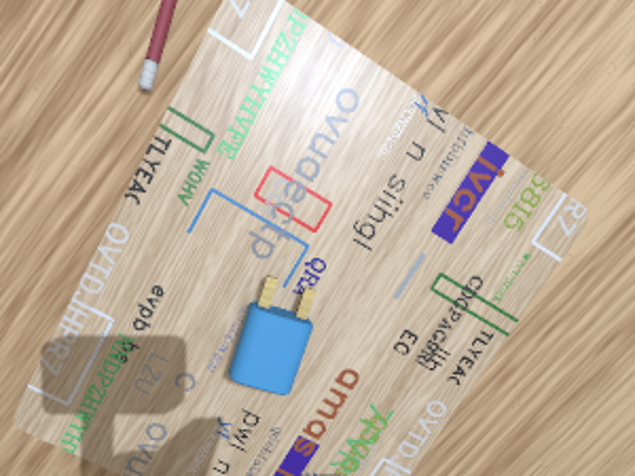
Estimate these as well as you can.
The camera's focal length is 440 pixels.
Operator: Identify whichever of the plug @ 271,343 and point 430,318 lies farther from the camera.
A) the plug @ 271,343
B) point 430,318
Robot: B
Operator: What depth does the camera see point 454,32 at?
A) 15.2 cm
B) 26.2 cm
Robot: B
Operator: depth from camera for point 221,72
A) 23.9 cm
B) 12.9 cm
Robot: A
